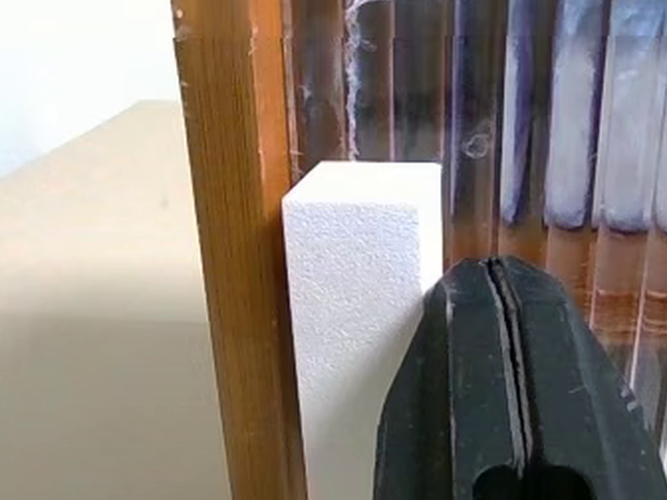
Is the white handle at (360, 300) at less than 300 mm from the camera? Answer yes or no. yes
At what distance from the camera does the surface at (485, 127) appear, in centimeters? 11.1
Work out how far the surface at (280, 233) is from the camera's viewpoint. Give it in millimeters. 113
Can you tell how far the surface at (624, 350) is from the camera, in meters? 0.117
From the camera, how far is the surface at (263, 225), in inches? 4.4
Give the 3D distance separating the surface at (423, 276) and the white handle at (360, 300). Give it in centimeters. 0.9
